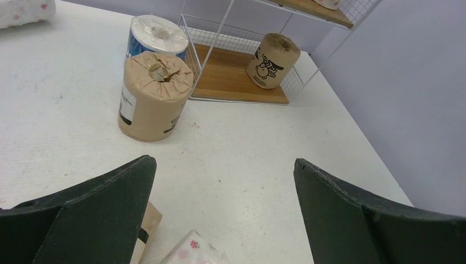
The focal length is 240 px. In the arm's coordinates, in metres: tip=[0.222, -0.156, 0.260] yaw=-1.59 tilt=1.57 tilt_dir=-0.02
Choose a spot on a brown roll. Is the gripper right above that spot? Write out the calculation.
Brown roll: at (157, 78)
Where the gripper would land: (149, 250)
Error right in the image ≈ -0.056 m (measured parallel to the ground, though from here the point appears right of the landing spot)
Error up in the image ≈ 0.229 m
Image right, in the arm's axes = (cos(yaw), sin(yaw)) = (cos(-1.59), sin(-1.59)) = (-0.019, -1.000)
Image up, in the arm's axes = (-sin(yaw), cos(yaw)) = (1.000, -0.019)
Move = error right × image right + error up × image up = -0.056 × (-0.019, -1.000) + 0.229 × (1.000, -0.019) = (0.230, 0.052) m
New position = tip + move = (0.222, -0.156) + (0.230, 0.052) = (0.452, -0.104) m
Length of the move = √(0.230² + 0.052²) = 0.236 m
Lined up (within 0.02 m)? 0.236 ≥ 0.02, so no
